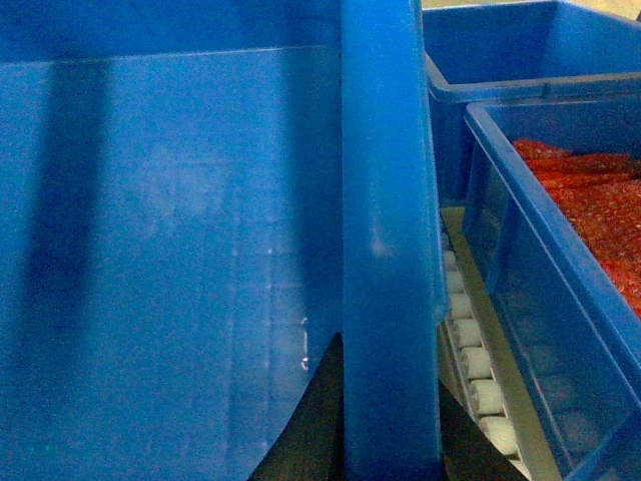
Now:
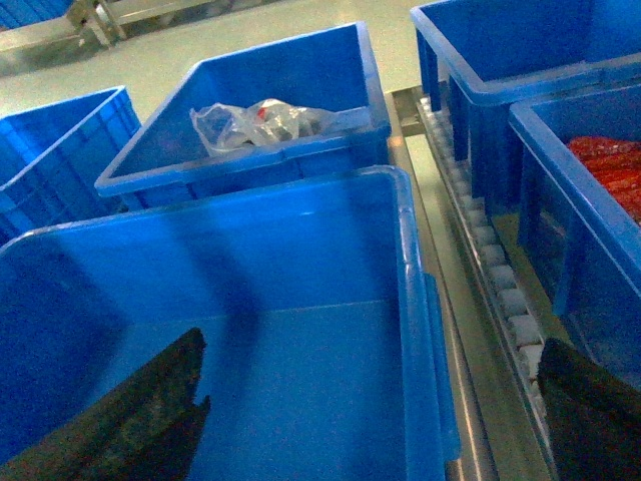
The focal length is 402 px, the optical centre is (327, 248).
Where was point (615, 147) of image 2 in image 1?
[549, 152]
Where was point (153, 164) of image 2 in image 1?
hidden
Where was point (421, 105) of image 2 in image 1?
hidden
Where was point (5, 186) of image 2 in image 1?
out of view
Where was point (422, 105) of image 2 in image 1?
hidden
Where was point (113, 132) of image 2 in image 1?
hidden
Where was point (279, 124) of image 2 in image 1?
hidden
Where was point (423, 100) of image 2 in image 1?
hidden
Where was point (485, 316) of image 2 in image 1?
hidden
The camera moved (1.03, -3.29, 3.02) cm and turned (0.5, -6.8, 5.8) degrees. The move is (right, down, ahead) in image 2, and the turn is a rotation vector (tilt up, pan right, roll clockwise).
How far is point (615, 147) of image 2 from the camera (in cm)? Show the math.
Match in image 1: (549, 152)
Lens distortion: small
Without the rotation = (549, 152) rotated by (-0.5, 6.8, -5.8) degrees = (603, 122)
Parallax in y = 122 − 147 = -25 px
Pixels from centre = 122 − 248 = -126 px
Depth = (focal length × move down − pixels from centre × move ahead) / parallax = (402 × (-3.29) − (-126) × 3.02) / (-25) = (-1322.58 − (-380.52)) / (-25) = -942.06 / (-25) = 37.7 cm
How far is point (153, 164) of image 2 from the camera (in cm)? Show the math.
Match in image 1: hidden, so can't triangulate
Depth by eye ≈ 55.7 cm
